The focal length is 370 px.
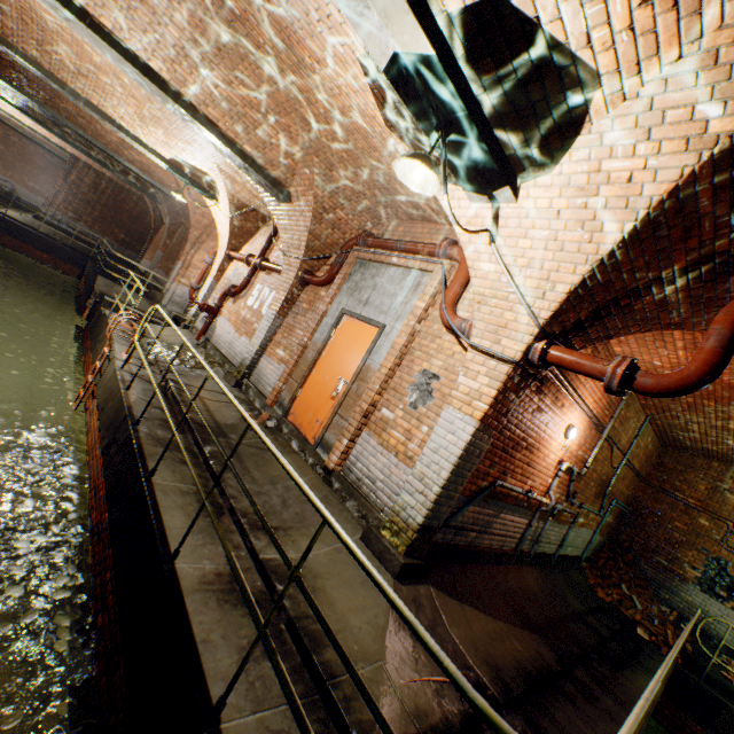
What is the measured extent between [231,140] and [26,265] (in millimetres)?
18787

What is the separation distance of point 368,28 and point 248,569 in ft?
14.8

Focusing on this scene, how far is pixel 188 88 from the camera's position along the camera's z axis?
552 centimetres

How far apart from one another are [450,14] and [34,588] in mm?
7869

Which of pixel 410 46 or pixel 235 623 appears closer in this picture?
pixel 410 46

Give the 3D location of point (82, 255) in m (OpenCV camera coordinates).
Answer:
(-15.09, -5.92, 19.44)

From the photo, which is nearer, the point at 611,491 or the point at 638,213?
the point at 638,213

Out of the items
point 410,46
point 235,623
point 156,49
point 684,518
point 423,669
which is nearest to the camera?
point 410,46

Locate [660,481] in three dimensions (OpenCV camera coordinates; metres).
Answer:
(8.50, 3.31, 10.65)

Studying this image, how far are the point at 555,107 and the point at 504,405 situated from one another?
2.72 metres

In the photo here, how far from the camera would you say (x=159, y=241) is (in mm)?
21172

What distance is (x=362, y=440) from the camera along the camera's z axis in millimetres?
5180

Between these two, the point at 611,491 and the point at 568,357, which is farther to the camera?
the point at 611,491

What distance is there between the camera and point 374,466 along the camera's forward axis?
4879 millimetres

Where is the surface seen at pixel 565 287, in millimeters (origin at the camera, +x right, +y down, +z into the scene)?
(1870, -749, 3449)

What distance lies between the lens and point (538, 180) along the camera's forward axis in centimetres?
332

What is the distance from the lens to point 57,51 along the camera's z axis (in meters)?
7.41

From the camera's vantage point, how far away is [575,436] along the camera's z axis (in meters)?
6.38

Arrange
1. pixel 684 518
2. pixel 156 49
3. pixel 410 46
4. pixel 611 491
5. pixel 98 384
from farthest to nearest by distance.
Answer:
pixel 684 518, pixel 611 491, pixel 98 384, pixel 156 49, pixel 410 46

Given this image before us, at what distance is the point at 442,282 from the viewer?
16.5ft

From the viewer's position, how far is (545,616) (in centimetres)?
576

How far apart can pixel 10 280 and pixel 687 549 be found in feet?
94.4

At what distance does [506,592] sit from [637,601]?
6543mm
